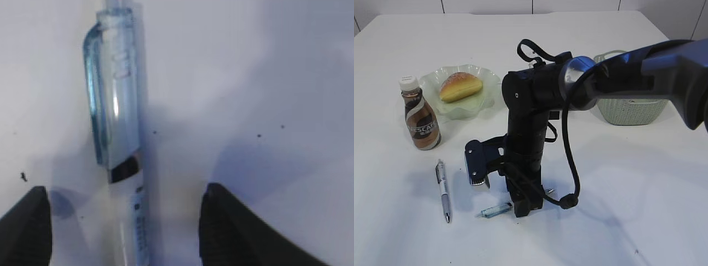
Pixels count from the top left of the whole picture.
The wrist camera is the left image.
the move, not forward, that aims the claw at the clip at (96,118)? Answer in mm. 8 left, 26 up
What distance separates the clip at (96,118) from the camera? Answer in mm. Digits only. 115
